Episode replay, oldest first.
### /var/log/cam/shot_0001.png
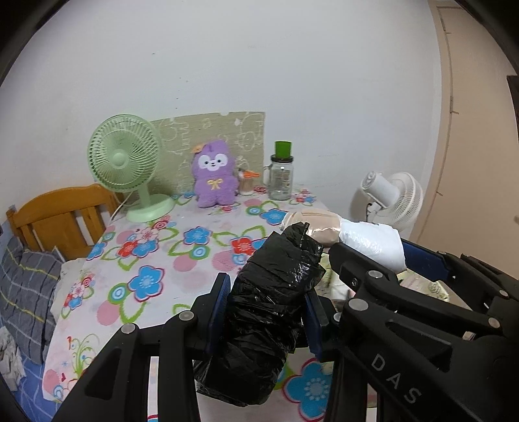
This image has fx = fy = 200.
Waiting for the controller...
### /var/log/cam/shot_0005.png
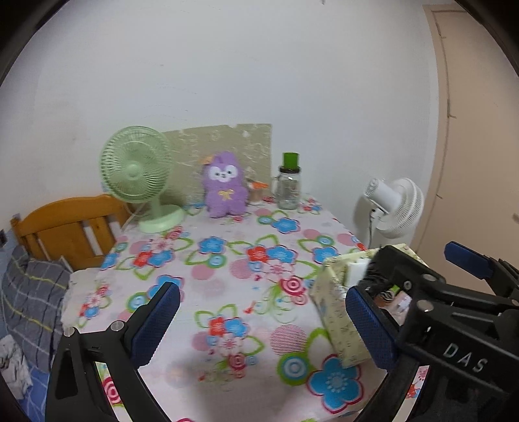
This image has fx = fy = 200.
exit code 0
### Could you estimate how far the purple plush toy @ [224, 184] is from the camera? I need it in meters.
0.614m

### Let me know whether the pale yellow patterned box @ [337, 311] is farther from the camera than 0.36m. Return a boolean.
false

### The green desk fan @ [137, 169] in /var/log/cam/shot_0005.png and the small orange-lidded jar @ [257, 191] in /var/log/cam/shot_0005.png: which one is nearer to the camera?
the green desk fan

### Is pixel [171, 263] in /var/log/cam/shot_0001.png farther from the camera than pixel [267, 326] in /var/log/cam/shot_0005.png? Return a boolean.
true

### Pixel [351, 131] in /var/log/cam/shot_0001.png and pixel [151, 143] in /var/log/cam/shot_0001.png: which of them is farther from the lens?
pixel [351, 131] in /var/log/cam/shot_0001.png

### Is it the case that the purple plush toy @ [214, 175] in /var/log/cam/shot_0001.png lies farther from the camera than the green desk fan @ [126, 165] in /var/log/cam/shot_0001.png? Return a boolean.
true

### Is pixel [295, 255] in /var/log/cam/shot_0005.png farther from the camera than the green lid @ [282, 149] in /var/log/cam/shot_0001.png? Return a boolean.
false

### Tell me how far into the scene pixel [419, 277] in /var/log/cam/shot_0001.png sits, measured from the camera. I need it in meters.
0.245m

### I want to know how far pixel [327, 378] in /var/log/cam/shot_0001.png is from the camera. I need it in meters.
0.202m

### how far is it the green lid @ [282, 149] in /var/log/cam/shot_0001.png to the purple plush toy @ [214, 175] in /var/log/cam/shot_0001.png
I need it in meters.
0.223m

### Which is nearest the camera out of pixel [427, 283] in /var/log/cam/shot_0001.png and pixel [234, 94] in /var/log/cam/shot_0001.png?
pixel [427, 283] in /var/log/cam/shot_0001.png

